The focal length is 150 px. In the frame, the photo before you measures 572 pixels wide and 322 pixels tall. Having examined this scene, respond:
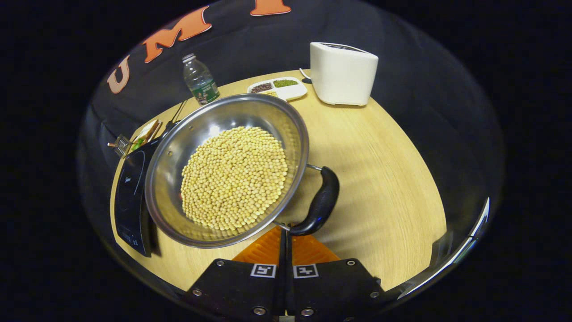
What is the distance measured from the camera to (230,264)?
2.38 inches

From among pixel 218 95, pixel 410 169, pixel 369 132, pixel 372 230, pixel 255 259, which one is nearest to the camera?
pixel 255 259

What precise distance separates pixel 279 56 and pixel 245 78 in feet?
0.610

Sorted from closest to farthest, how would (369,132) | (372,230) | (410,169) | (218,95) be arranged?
(372,230)
(410,169)
(369,132)
(218,95)

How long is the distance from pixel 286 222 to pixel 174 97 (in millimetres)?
785

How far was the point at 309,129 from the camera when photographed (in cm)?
25.6

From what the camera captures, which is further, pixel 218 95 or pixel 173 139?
pixel 218 95

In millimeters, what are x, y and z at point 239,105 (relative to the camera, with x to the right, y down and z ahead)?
(-82, -116, 220)

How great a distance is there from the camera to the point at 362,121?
0.255m

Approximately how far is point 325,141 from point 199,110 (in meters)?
0.240

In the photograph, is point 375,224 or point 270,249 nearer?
point 270,249

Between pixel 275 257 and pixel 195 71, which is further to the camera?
pixel 195 71

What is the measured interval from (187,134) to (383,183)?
1.152 ft

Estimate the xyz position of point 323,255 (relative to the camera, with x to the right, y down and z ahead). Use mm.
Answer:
(26, 73, 81)

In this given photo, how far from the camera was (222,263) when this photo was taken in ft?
0.195

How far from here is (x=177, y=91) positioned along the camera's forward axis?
17.71 inches

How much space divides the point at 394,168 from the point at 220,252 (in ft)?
1.012

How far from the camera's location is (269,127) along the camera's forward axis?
0.729ft

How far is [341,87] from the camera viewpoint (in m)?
0.235

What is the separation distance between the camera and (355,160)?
0.685 feet

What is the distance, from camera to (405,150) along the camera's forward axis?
0.672 feet

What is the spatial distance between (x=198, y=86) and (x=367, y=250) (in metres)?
0.450

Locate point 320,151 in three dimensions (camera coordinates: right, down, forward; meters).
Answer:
(0.054, -0.024, 0.226)
